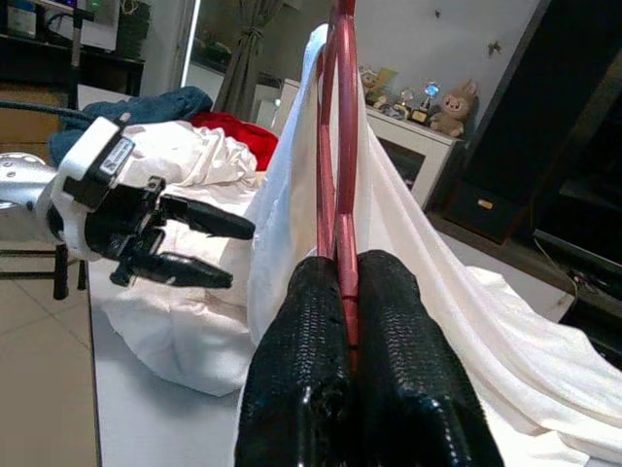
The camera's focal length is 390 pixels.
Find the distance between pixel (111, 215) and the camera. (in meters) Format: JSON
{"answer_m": 0.285}
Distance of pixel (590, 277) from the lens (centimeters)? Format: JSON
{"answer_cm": 126.8}
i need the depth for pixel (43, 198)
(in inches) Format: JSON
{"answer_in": 11.1}
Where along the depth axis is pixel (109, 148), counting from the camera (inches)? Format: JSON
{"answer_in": 9.7}
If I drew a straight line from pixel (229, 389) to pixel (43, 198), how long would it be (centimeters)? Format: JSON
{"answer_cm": 21.1}
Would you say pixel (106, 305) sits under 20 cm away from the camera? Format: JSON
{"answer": false}
